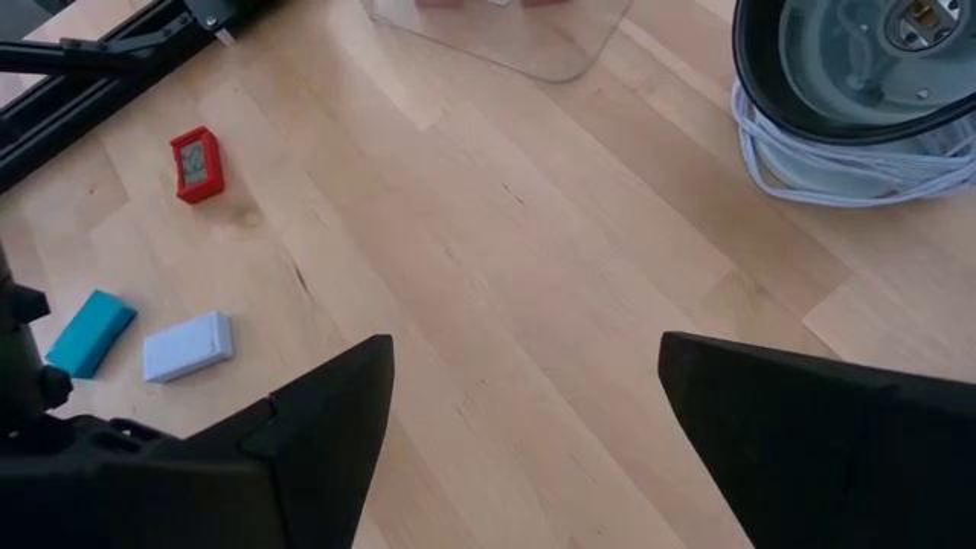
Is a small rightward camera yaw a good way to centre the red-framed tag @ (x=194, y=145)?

no

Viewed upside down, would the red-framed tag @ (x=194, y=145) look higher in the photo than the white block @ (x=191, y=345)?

no

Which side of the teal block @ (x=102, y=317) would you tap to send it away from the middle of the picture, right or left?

right

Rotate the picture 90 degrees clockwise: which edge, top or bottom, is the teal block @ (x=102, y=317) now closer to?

top

